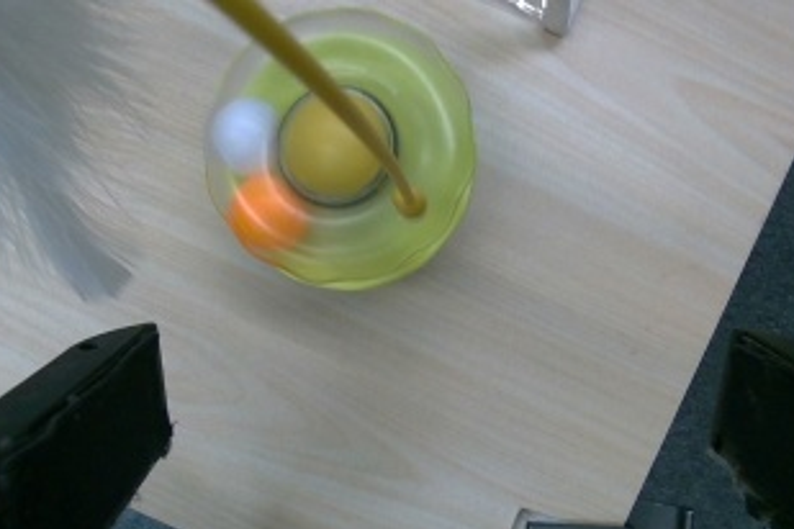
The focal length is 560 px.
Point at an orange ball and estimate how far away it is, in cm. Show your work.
Pixel: (268, 211)
Edge pixels: (239, 186), (293, 245)
Size in pixels = sqrt((293 - 239)^2 + (245 - 186)^2) = 80 px
True size: about 2.5 cm
Depth = focal length * true size / size in pixels = 560 * 2.5 / 80 = 17.5 cm
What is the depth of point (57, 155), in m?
0.22
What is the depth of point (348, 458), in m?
0.23
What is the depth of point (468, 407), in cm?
23.0
